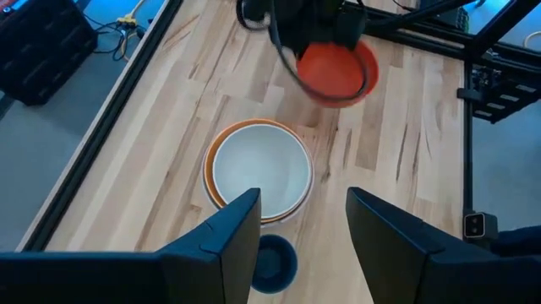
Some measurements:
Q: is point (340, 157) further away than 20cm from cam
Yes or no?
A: Yes.
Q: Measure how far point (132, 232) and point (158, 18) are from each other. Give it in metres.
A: Approximately 0.487m.
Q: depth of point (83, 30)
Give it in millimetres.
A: 1427mm from the camera.
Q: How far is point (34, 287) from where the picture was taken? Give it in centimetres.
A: Its depth is about 3.6cm.
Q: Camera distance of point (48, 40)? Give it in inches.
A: The depth is 50.3in.
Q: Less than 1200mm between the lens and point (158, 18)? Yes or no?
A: Yes.
